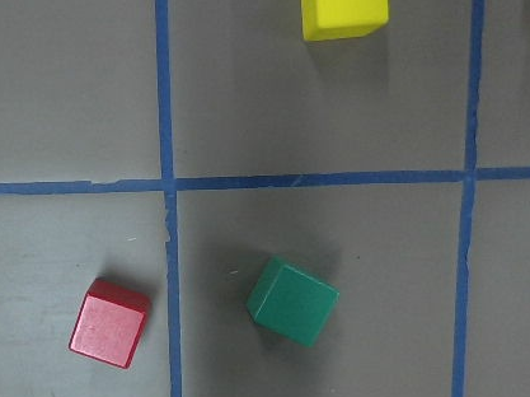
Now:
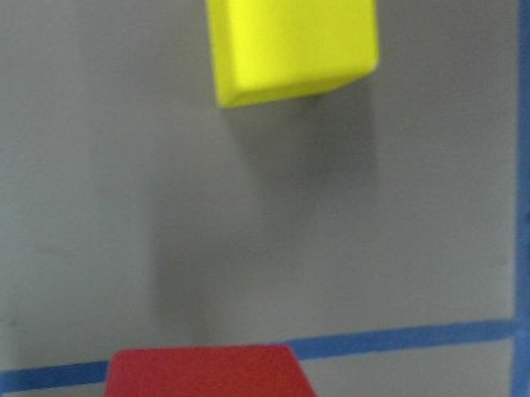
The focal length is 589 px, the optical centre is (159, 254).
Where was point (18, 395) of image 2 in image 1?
[186, 192]
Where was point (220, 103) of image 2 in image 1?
[304, 39]
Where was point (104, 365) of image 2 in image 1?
[234, 179]
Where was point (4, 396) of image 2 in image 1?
[178, 192]
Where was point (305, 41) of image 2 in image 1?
[356, 4]
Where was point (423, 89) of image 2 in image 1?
[419, 37]
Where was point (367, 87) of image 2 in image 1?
[388, 34]
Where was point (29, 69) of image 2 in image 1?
[208, 14]
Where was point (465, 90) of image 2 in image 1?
[443, 39]
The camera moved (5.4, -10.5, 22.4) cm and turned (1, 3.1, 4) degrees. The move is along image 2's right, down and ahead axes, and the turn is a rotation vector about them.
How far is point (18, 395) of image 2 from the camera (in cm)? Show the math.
Match in image 1: (186, 192)
Lens distortion: small
Corrected for the turn = (186, 192) rotated by (-1, -3.1, -4) degrees = (150, 202)
Disparity in y = 202 − 395 = -193 px
Pixels from centre = 202 − 254 = -52 px
Depth = (focal length × move down − pixels from centre × move ahead) / disparity = (589 × (-10.5) − (-52) × 22.4) / (-193) = (-6184.5 − (-1164.8)) / (-193) = -5019.7 / (-193) = 26.0 cm
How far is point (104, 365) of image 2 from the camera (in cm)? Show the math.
Match in image 1: (234, 179)
Lens distortion: small
Corrected for the turn = (234, 179) rotated by (-1, -3.1, -4) degrees = (197, 186)
Disparity in y = 186 − 365 = -179 px
Pixels from centre = 186 − 254 = -68 px
Depth = (focal length × move down − pixels from centre × move ahead) / disparity = (589 × (-10.5) − (-68) × 22.4) / (-179) = (-6184.5 − (-1523.2)) / (-179) = -4661.3 / (-179) = 26.0 cm
